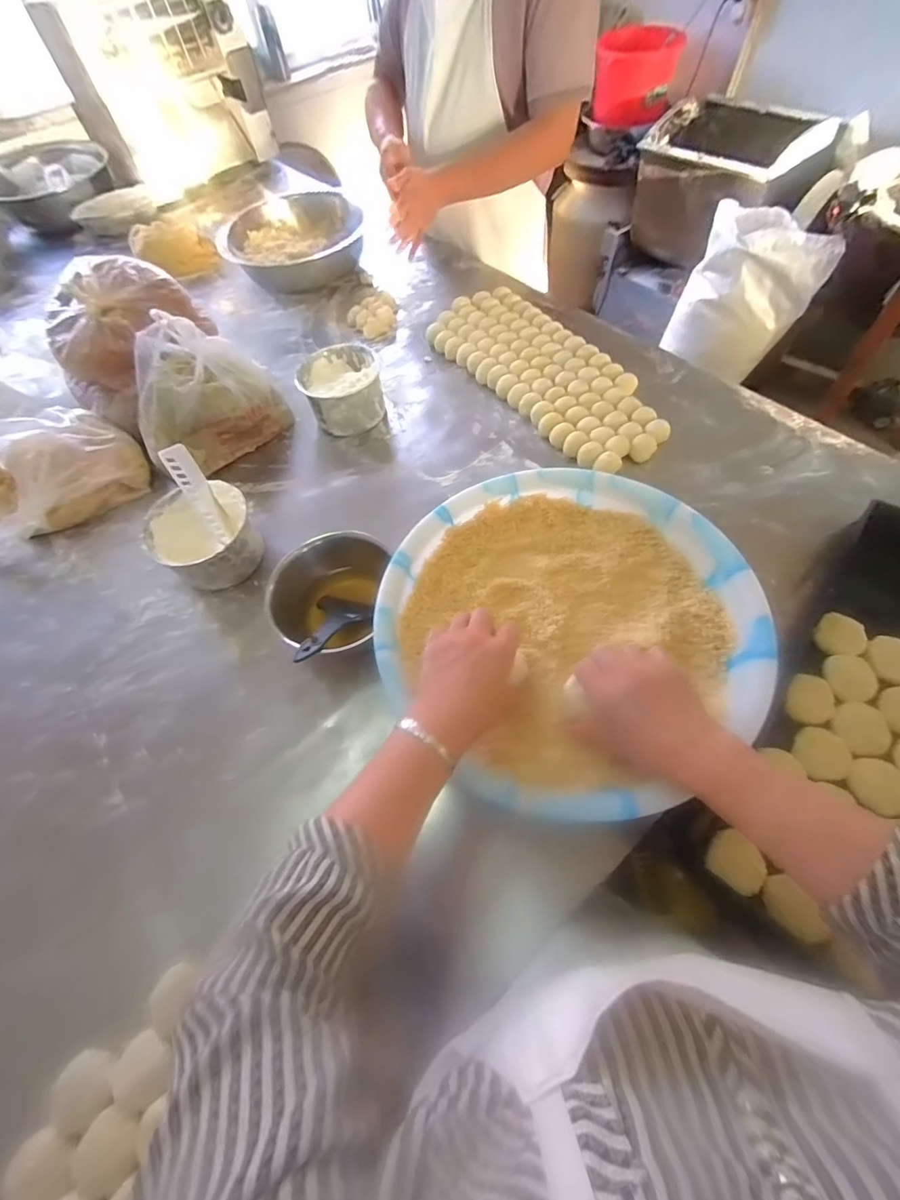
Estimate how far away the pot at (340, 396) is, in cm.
86.0
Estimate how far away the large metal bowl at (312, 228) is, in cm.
113.9
